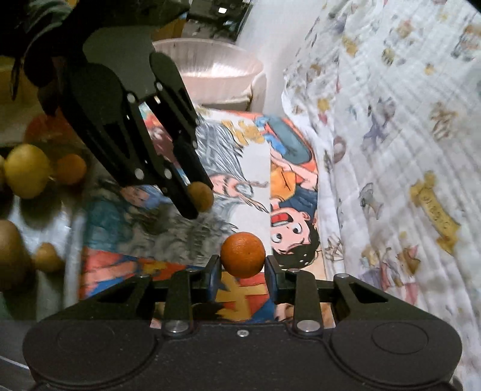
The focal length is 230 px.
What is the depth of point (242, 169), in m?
0.293
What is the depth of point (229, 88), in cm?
70.8
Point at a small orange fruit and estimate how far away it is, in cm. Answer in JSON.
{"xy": [243, 253], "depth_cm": 14.5}
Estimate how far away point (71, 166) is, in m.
0.184
